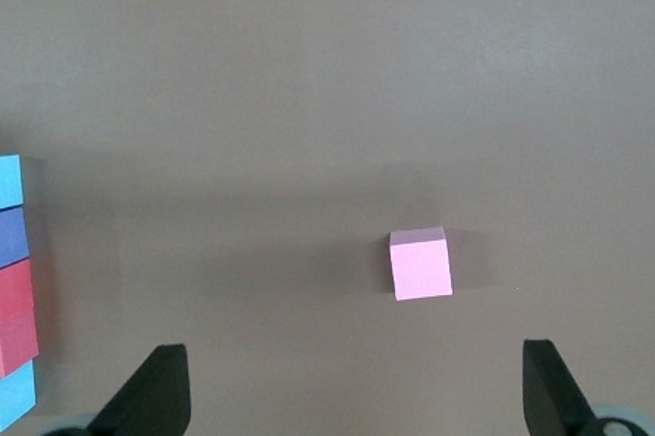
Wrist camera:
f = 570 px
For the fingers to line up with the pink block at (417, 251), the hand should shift 1.6 inches to the right.
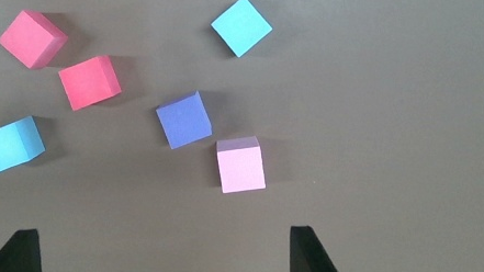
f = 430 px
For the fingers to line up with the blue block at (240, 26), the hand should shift 3.1 inches to the right.
